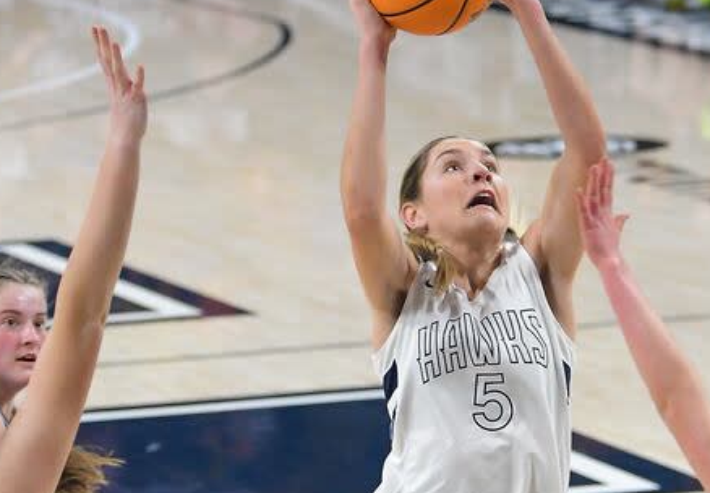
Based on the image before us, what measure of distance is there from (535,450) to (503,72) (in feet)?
36.1

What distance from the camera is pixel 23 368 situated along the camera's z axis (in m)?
4.73

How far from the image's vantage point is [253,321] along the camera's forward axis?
31.2 ft

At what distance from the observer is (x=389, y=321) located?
4.77m

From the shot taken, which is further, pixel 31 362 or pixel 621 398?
pixel 621 398

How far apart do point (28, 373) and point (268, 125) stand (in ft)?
30.0

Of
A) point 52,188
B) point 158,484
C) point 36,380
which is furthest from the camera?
point 52,188

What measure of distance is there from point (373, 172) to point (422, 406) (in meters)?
0.47

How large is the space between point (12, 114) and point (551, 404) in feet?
32.9

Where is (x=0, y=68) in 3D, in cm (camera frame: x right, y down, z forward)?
(-236, -118, 1590)

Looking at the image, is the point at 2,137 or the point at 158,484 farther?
the point at 2,137

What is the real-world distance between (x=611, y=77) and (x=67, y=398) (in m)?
11.8

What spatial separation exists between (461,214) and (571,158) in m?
0.25

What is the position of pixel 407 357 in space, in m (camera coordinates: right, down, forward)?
(0.10, 0.22, 4.66)

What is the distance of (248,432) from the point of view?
8.15m

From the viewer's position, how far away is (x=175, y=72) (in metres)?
15.7

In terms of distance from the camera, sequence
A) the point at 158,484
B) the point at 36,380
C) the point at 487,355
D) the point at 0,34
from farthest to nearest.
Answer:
the point at 0,34 > the point at 158,484 > the point at 487,355 > the point at 36,380

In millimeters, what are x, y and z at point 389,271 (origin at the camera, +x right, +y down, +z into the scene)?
(70, 50, 4716)

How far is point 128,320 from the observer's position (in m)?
9.58

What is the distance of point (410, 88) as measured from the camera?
583 inches

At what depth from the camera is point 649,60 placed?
15.9 m

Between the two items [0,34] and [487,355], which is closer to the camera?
[487,355]

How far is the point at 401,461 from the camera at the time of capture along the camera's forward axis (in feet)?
15.2
